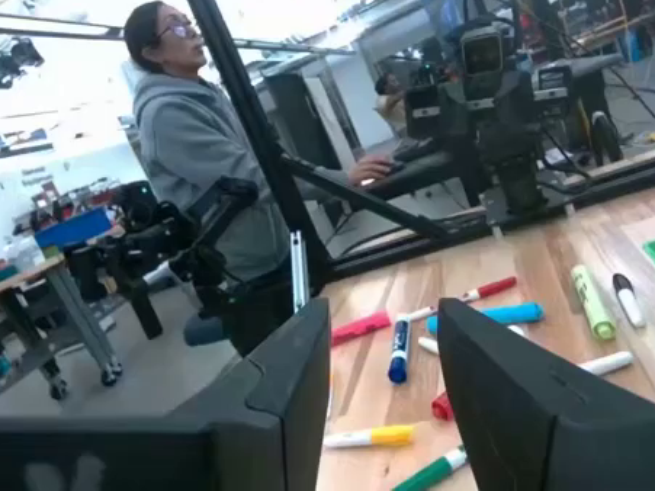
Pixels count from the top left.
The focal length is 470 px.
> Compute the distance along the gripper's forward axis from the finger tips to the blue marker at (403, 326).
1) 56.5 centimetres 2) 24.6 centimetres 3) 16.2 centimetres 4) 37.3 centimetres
4) 37.3 centimetres
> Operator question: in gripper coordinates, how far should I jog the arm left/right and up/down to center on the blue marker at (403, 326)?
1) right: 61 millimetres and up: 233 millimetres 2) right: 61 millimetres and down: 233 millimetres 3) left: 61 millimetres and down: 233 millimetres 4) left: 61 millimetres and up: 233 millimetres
2) right: 61 millimetres and down: 233 millimetres
